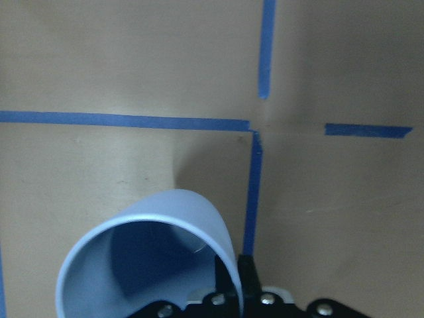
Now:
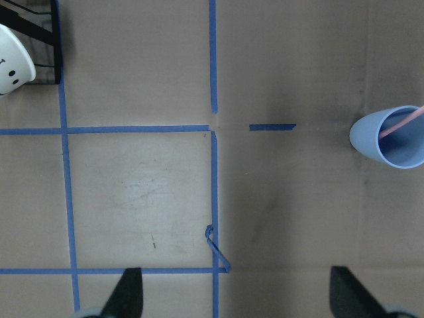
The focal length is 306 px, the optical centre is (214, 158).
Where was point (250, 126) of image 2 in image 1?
[328, 126]
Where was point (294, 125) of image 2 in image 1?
[408, 130]
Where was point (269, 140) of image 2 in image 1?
[360, 154]
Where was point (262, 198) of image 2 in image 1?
[334, 255]
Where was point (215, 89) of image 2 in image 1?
[268, 52]
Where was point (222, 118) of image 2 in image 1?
[276, 110]
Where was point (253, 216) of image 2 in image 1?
[314, 283]
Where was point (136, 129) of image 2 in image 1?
[115, 120]
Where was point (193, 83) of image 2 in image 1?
[227, 37]
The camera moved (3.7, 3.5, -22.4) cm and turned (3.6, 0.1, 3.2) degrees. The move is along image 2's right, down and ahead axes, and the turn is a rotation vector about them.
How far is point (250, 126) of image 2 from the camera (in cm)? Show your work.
In image 1: (328, 126)
Lens distortion: small
With the camera's turn undone = (328, 126) rotated by (-3.6, -0.1, -3.2) degrees = (325, 139)
Parallax in x = 325 - 250 = 75 px
Pixels from centre = 325 - 214 = 111 px
Depth = (focal length * move right - pixels from centre * move ahead) / parallax = (306 * 3.7 - 111 * (-22.4)) / 75 = (1132.2 - (-2486.4)) / 75 = 3618.6 / 75 = 48.2 cm
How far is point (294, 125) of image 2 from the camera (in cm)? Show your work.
In image 1: (408, 130)
Lens distortion: small
With the camera's turn undone = (408, 130) rotated by (-3.6, -0.1, -3.2) degrees = (405, 139)
Parallax in x = 405 - 294 = 111 px
Pixels from centre = 405 - 214 = 191 px
Depth = (focal length * move right - pixels from centre * move ahead) / parallax = (306 * 3.7 - 191 * (-22.4)) / 111 = (1132.2 - (-4278.4)) / 111 = 5410.6 / 111 = 48.7 cm
